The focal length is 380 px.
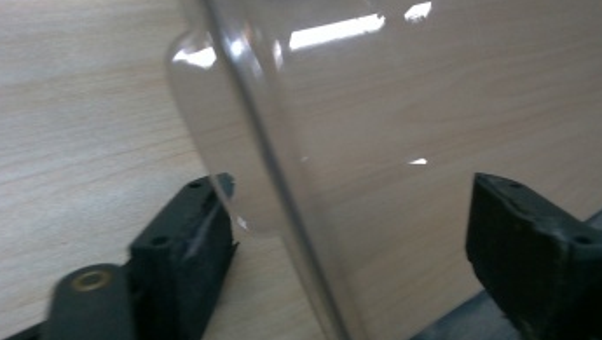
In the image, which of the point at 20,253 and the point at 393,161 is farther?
the point at 393,161

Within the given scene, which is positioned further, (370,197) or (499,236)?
(370,197)

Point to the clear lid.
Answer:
(438,93)

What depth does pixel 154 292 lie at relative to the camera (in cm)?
6.5

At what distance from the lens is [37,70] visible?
10.8 centimetres

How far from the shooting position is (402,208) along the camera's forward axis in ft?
0.407

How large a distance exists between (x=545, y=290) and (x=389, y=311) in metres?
0.052

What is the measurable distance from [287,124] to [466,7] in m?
0.128

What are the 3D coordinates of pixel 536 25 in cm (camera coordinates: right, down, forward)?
(12.8, -7.9, 19.9)

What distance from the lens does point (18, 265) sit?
93mm

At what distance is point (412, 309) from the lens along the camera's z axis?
0.373 ft

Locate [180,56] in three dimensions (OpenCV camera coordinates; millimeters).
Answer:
(-34, -32, 109)

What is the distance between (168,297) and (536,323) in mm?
67

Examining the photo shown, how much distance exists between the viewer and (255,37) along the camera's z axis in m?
0.123

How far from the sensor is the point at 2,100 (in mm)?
103

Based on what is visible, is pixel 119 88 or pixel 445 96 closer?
pixel 119 88

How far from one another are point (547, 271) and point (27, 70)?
134 millimetres

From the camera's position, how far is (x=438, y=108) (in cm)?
15.6
